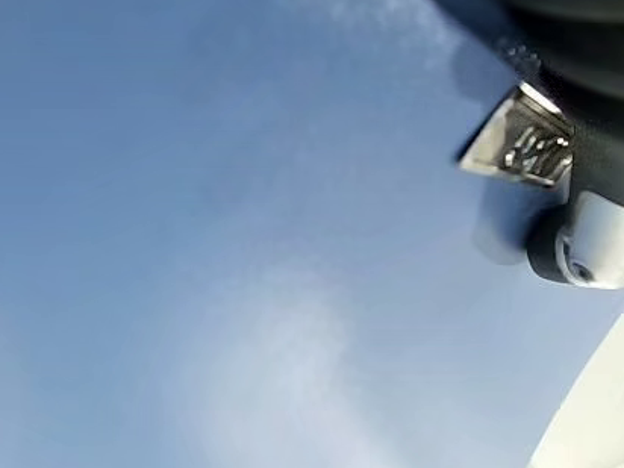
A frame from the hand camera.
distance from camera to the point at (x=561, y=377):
6.1 in
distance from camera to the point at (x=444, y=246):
3.9 in
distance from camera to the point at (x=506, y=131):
3.2 in
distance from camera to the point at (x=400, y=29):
2.5 in
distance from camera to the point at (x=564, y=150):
3.5 in
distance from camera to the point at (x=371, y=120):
2.7 in
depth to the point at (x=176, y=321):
3.2 in
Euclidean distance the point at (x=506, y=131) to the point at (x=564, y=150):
0.7 in
